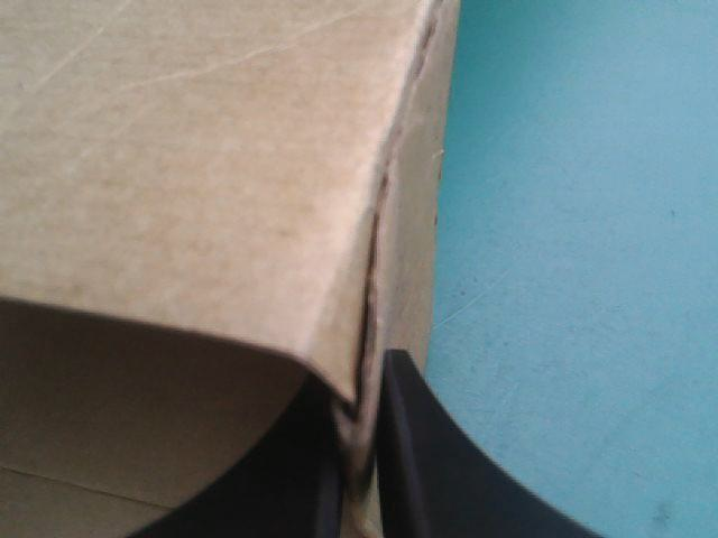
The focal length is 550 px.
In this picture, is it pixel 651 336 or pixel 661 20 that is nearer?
pixel 651 336

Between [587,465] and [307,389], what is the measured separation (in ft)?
0.60

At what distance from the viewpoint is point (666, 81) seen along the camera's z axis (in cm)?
33.1

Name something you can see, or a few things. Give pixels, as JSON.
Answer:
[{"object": "cover", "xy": [213, 168]}]

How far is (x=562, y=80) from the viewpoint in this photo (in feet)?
1.10

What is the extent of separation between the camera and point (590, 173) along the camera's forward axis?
0.30 metres

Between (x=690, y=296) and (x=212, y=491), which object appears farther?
(x=690, y=296)

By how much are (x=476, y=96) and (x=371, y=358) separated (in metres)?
0.27

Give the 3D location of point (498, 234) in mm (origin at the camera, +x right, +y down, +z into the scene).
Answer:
(73, -4, 288)

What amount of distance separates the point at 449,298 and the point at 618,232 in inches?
3.72

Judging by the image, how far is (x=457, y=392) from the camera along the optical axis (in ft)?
0.82

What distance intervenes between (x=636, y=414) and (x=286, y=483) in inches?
8.60

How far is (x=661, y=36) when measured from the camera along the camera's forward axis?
13.70 inches

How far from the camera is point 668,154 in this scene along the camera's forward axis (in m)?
0.31

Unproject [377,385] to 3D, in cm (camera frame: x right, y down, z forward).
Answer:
(0.3, 2.4, 9.3)

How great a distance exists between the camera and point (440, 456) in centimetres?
7.8

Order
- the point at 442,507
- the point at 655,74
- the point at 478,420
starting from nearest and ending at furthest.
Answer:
the point at 442,507 → the point at 478,420 → the point at 655,74

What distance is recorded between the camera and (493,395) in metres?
0.25
